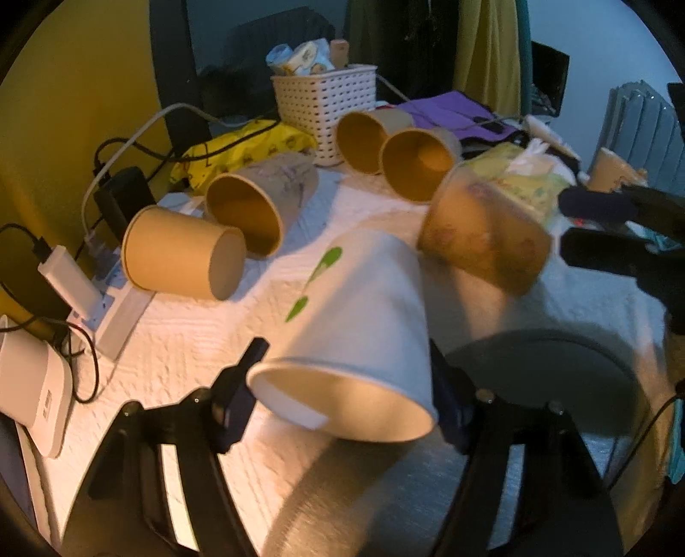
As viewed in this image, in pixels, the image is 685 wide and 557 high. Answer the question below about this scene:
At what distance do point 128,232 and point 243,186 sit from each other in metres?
0.098

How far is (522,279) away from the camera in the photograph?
0.448ft

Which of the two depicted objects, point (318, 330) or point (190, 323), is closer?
point (318, 330)

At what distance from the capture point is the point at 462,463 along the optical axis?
100 millimetres

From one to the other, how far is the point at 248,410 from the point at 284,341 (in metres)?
0.035

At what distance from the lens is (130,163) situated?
167 mm

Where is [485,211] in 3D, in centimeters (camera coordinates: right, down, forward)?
(8.7, -4.0, 13.8)

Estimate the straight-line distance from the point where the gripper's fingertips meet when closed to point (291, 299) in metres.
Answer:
0.061

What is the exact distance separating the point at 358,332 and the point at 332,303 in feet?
0.051

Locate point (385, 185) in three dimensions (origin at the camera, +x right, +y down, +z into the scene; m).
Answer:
(0.047, -0.097, 0.264)

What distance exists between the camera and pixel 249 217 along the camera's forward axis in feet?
0.655

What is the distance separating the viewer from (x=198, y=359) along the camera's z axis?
148mm

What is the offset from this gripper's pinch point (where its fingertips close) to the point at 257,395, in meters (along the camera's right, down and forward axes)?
(-0.032, 0.010, -0.042)

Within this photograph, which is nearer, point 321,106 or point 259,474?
point 259,474

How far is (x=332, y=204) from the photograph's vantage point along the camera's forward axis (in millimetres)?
246

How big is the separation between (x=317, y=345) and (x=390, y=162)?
0.221m

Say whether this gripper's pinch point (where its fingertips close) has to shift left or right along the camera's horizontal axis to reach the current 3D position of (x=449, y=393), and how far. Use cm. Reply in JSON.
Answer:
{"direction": "right", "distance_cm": 3.6}

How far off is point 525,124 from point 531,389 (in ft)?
1.320

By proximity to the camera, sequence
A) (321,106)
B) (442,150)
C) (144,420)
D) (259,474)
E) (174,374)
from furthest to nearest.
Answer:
(442,150) → (321,106) → (174,374) → (259,474) → (144,420)

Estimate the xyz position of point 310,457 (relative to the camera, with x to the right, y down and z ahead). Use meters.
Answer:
(-0.016, 0.092, 0.111)

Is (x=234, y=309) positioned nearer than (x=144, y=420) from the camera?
No

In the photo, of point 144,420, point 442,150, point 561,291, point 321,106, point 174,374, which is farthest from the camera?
point 442,150

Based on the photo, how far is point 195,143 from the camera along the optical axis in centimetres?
24.0

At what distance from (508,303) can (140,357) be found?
27.4cm

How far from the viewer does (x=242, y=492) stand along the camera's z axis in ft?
0.313

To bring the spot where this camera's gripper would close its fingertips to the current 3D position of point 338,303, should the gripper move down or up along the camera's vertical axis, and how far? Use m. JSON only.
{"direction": "up", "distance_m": 0.026}

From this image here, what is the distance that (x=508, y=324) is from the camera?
0.151 metres
